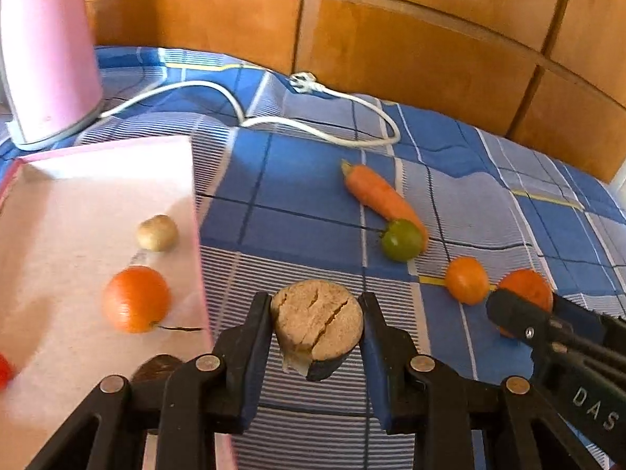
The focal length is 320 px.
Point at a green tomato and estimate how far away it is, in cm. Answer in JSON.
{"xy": [401, 239], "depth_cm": 23.8}
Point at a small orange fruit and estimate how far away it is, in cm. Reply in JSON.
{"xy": [466, 280], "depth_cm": 21.8}
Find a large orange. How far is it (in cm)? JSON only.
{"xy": [529, 285], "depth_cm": 14.4}
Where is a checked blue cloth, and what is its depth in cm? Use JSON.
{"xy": [294, 218], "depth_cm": 26.4}
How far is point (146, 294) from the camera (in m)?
0.15
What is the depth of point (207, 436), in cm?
5.6
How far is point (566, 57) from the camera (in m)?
0.37
